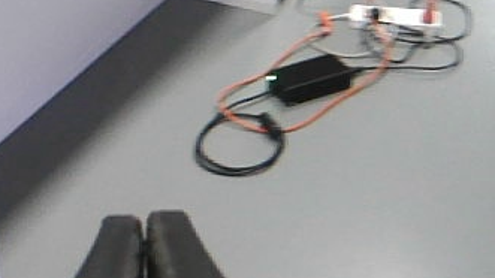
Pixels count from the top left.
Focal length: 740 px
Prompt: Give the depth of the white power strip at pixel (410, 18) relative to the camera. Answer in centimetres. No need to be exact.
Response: Approx. 187 centimetres

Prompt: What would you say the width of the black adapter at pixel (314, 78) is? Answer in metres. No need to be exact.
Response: Approx. 0.09 metres

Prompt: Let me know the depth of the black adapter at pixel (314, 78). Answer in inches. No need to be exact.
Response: Approx. 65 inches

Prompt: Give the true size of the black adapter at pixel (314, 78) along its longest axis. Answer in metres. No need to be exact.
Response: Approx. 0.20 metres

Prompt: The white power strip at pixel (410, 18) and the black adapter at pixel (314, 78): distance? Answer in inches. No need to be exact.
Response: Approx. 16 inches

